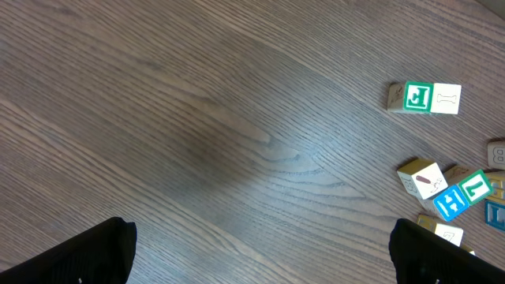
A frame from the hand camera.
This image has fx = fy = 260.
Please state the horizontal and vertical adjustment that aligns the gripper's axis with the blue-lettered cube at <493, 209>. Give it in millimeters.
Move 273 mm right and 123 mm down.

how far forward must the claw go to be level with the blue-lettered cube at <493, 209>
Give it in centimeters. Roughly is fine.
About 16 cm along the axis.

